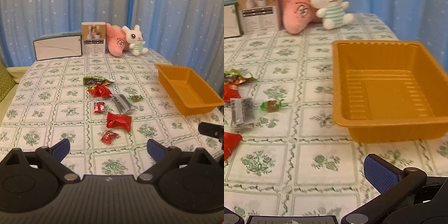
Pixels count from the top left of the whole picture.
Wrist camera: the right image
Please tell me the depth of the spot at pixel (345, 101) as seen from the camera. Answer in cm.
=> 36.7 cm
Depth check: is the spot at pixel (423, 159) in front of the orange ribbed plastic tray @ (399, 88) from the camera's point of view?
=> yes
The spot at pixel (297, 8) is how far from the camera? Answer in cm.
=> 67.2 cm
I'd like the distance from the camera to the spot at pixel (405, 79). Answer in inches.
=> 18.9 in
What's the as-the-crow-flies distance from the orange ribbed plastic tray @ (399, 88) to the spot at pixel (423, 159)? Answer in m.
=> 0.184 m
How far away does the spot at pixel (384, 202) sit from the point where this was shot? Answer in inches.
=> 2.8 in
